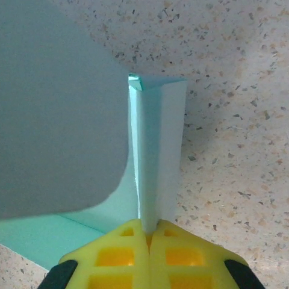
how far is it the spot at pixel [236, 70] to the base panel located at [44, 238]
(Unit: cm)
16.2 centimetres
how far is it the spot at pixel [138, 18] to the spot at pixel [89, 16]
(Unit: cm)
3.5 centimetres
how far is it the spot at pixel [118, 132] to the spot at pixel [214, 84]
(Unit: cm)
6.0 centimetres
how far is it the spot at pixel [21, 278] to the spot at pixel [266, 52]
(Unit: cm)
24.9 centimetres
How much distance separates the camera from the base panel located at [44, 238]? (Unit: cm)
16.2 centimetres
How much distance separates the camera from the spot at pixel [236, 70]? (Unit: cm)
12.3 centimetres
